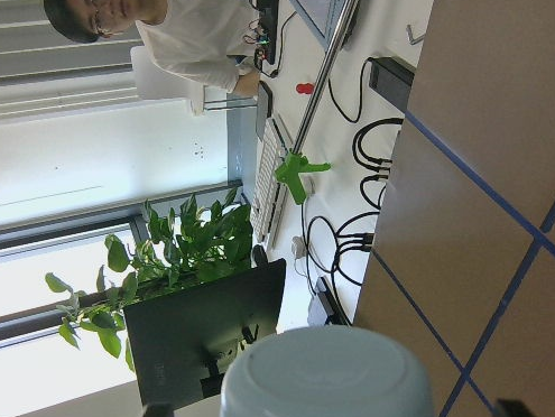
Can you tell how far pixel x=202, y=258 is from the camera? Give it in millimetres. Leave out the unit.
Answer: 2999
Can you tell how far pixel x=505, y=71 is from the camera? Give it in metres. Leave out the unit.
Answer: 0.492
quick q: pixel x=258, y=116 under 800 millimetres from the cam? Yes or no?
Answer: No
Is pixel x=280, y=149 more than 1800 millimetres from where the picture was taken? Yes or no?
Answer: No
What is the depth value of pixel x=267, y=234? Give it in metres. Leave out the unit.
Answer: 1.485
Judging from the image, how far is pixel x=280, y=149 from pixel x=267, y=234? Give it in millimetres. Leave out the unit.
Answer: 346
